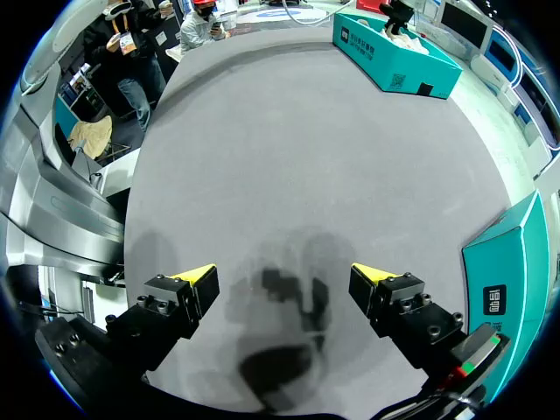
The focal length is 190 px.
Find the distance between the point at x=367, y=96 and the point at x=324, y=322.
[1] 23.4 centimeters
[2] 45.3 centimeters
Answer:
2
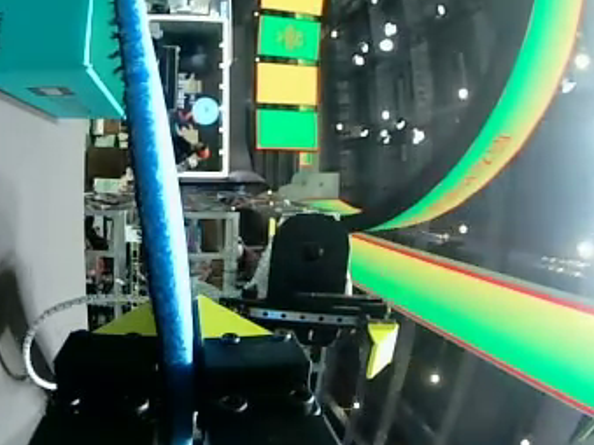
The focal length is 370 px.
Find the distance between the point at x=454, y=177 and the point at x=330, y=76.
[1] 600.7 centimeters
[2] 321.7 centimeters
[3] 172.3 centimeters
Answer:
2
